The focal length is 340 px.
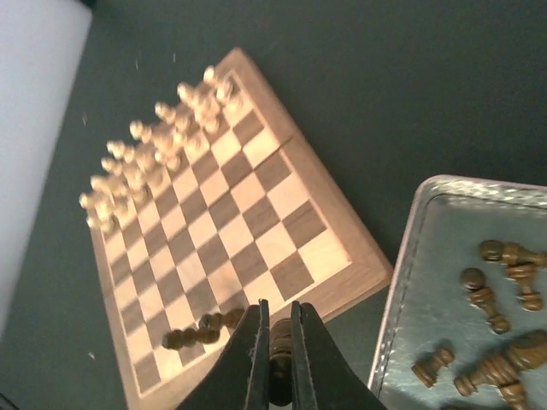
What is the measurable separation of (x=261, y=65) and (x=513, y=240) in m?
0.292

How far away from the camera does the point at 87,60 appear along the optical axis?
23.72 inches

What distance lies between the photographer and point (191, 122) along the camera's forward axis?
0.374 m

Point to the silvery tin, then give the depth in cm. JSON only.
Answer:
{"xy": [426, 282], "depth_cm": 23.8}

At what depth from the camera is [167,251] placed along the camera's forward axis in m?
0.347

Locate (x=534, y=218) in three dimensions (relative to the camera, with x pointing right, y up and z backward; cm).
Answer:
(17.1, -0.8, -21.4)

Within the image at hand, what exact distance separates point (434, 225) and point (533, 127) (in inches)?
3.68

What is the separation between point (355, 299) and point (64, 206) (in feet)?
1.589

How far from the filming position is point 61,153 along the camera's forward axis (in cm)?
57.0

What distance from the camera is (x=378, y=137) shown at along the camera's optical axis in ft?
0.933

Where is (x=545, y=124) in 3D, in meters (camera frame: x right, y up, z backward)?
(0.188, 0.056, -0.225)

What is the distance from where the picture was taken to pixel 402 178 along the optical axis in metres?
0.266

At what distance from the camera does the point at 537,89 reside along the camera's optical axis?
23.2cm

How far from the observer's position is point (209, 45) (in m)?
0.428

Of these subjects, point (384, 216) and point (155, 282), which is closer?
point (384, 216)

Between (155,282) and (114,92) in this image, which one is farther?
(114,92)

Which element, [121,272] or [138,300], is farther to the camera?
[121,272]

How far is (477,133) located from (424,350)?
16.1 cm
